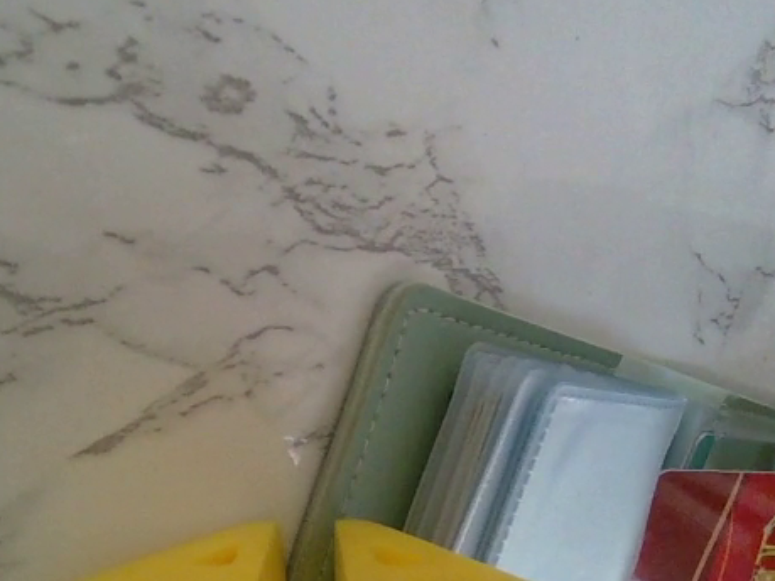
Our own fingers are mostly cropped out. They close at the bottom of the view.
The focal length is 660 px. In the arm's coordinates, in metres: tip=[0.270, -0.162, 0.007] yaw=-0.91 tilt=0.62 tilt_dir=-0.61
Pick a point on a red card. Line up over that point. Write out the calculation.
Red card: at (731, 563)
Going straight down, the gripper lands at: (305, 554)
Offset right in the picture ≈ 0.085 m
Offset up in the picture ≈ -0.023 m
Picture right, in the arm's axes = (cos(yaw), sin(yaw)) = (cos(-0.91), sin(-0.91)) = (0.614, -0.790)
Picture up, in the arm's axes = (-sin(yaw), cos(yaw)) = (0.790, 0.614)
Move = offset right × picture right + offset up × picture up = 0.085 × (0.614, -0.790) + (-0.023) × (0.790, 0.614) = (0.034, -0.081) m
Goal = tip + move = (0.270, -0.162) + (0.034, -0.081) = (0.304, -0.243) m
Distance to move = √(0.034² + (-0.081)²) = 0.088 m
Lined up before moving (within 0.02 m)? 0.088 ≥ 0.02, so no
